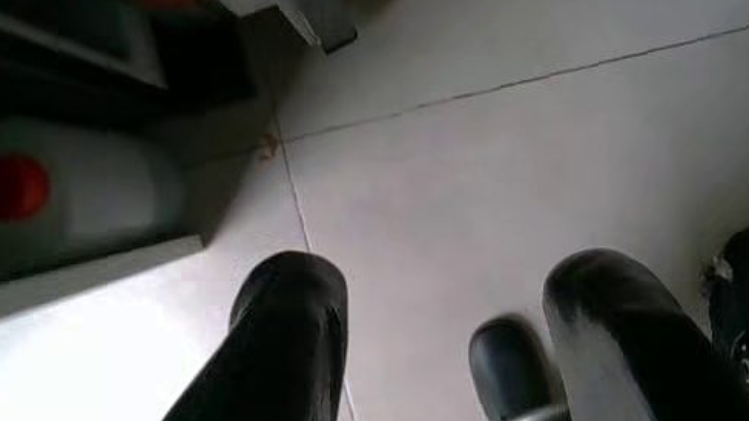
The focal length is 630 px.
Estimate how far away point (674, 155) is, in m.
0.655
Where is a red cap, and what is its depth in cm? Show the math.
Position in the image: (9, 188)
Edges: (9, 154), (9, 222)
Span in pixels = 222 - 154 = 68 px
True span ≈ 4.8 cm
Distance from the camera = focal length × true span / span in pixels = 630 × 4.8 / 68 = 44.5 cm
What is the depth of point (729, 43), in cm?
64.4
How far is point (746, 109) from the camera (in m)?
0.648
